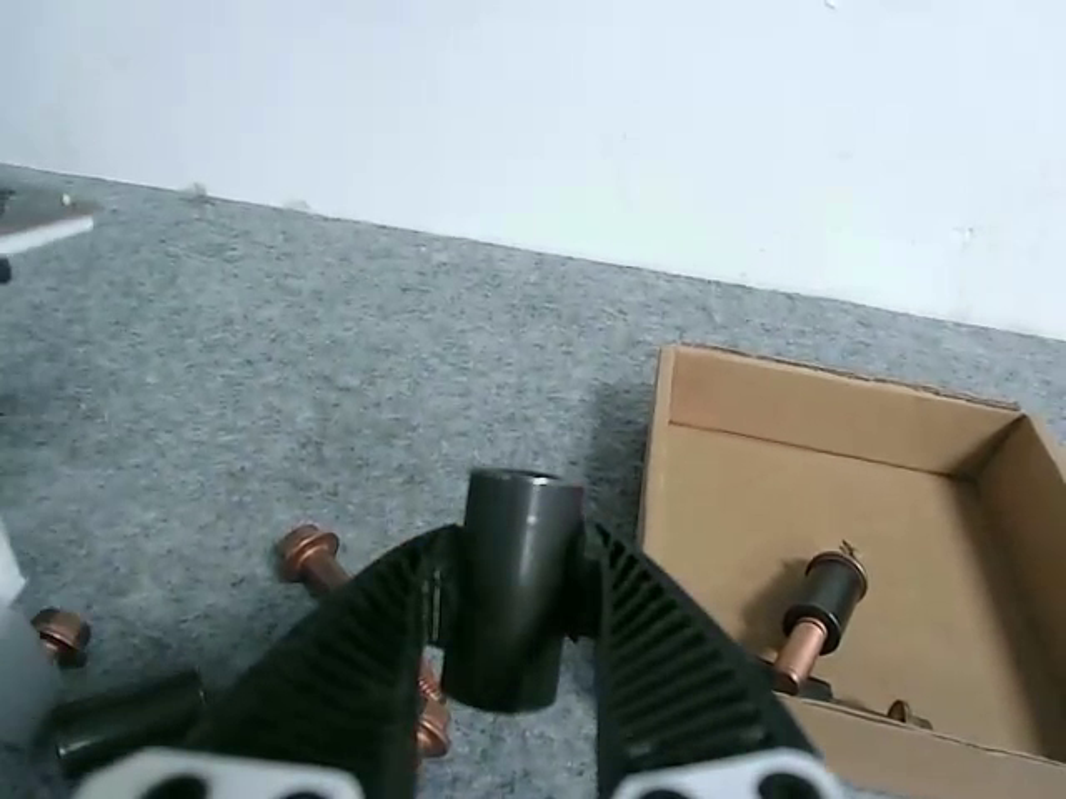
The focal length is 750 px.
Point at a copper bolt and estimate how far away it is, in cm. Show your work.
Position in the image: (64, 633)
Edges: (52, 608), (81, 665)
Size in pixels = √((81 − 52)² + (665 − 608)²) = 64 px
True size ≈ 1.8 cm
Depth = focal length × true size / size in pixels = 750 × 1.8 / 64 = 21.1 cm
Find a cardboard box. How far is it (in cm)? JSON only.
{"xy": [778, 458], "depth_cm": 32.6}
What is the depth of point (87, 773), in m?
0.188
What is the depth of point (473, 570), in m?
0.122
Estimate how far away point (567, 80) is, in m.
0.399
